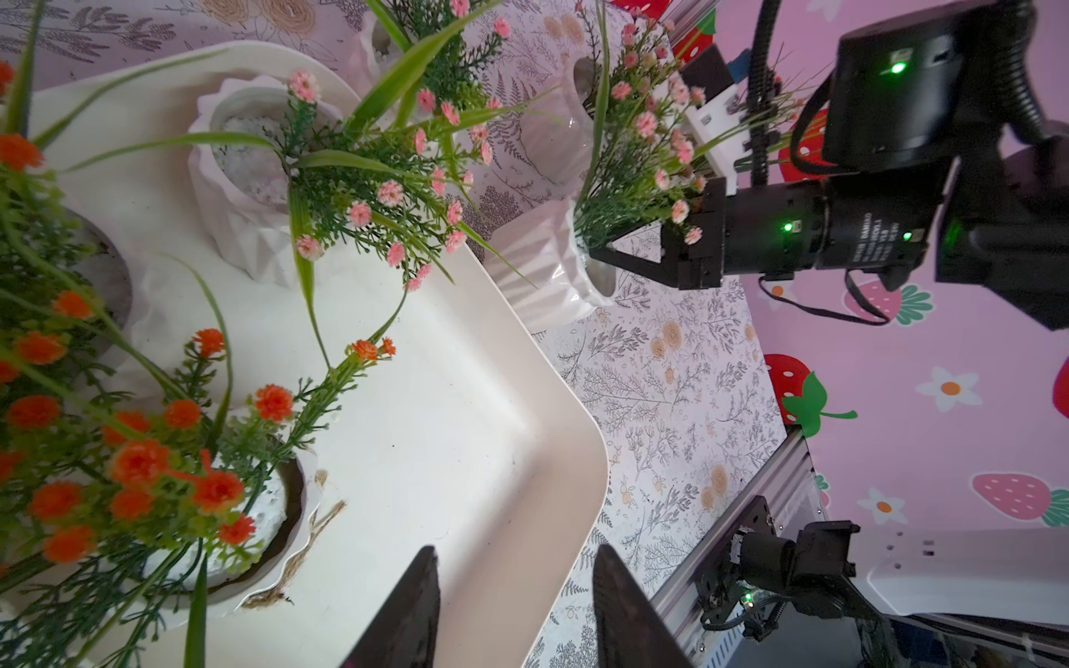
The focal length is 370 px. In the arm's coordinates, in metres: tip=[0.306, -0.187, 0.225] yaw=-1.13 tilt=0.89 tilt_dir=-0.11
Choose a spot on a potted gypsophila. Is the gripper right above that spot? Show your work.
Potted gypsophila: pixel (544, 271)
Where the gripper would land: (361, 489)
Offset right in the image ~ 0.099 m
Offset up in the image ~ 0.147 m
Image right, in the arm's axes = (cos(yaw), sin(yaw)) = (cos(-1.13), sin(-1.13)) = (0.427, -0.904)
Image up, in the arm's axes = (-sin(yaw), cos(yaw)) = (0.904, 0.427)
Move = offset right * image right + offset up * image up = 0.099 * (0.427, -0.904) + 0.147 * (0.904, 0.427) = (0.175, -0.027) m
Target = tip + move = (0.306, -0.187) + (0.175, -0.027) = (0.481, -0.214) m
Length of the move = sqrt(0.175**2 + (-0.027)**2) = 0.177 m
Lined up (within 0.02 m)? 0.177 >= 0.02, so no
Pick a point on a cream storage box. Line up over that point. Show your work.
Cream storage box: pixel (463, 432)
Where the gripper would land: (361, 489)
Offset right in the image ~ 0.077 m
Offset up in the image ~ 0.039 m
Image right, in the arm's axes = (cos(yaw), sin(yaw)) = (cos(-1.13), sin(-1.13)) = (0.427, -0.904)
Image up, in the arm's axes = (-sin(yaw), cos(yaw)) = (0.904, 0.427)
Move = offset right * image right + offset up * image up = 0.077 * (0.427, -0.904) + 0.039 * (0.904, 0.427) = (0.068, -0.053) m
Target = tip + move = (0.306, -0.187) + (0.068, -0.053) = (0.374, -0.240) m
Length of the move = sqrt(0.068**2 + (-0.053)**2) = 0.086 m
Lined up already (within 0.02 m)? 0.086 >= 0.02, so no
